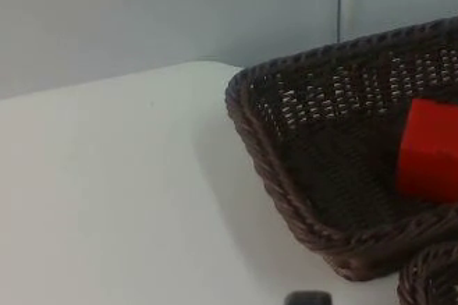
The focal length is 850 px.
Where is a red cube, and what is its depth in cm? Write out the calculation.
Location: (436, 155)
Edge pixels: (427, 200), (446, 104)
Apparent size = √((446 − 427)² + (200 − 104)²) = 98 px
Actual size ≈ 6.7 cm
Depth = focal length × actual size / apparent size = 850 × 6.7 / 98 = 58.1 cm
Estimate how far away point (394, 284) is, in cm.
55.9
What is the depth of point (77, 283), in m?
0.553
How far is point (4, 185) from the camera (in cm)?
61.6
